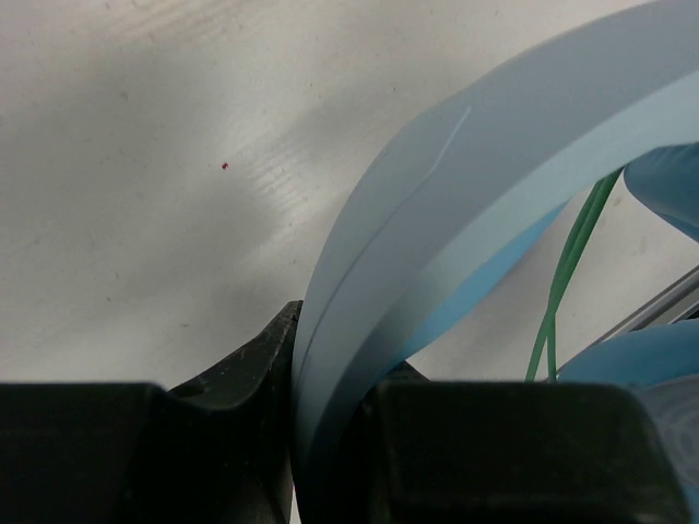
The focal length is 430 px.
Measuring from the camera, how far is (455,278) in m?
0.06

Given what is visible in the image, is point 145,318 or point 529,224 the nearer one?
point 529,224

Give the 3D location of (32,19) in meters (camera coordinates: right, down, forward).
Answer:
(-0.099, -0.079, 0.136)

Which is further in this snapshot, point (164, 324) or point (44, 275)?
point (164, 324)

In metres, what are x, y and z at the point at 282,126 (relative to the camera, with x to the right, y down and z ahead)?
(-0.024, -0.058, 0.177)

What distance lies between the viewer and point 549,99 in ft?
0.20

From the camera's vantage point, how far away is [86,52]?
144mm

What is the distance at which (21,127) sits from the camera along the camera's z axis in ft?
0.48

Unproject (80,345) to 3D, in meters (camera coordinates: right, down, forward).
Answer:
(-0.113, 0.034, 0.183)

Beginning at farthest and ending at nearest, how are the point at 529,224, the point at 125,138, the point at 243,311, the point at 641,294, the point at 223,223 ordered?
the point at 641,294 → the point at 243,311 → the point at 223,223 → the point at 125,138 → the point at 529,224

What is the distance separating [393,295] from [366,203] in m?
0.03

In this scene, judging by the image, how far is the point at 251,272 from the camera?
19.9cm

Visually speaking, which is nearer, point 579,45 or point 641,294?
point 579,45

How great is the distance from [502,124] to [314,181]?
133 mm

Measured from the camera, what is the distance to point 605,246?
0.927ft

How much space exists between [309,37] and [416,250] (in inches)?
5.42

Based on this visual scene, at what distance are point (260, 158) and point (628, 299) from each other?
11.50 inches

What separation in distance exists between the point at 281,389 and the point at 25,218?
0.438 ft

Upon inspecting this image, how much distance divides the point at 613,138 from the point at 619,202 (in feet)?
0.85

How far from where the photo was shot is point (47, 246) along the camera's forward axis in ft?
0.54

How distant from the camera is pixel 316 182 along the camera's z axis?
192 millimetres

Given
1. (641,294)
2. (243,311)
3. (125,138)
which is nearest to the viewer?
(125,138)

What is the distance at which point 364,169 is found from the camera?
19.8cm
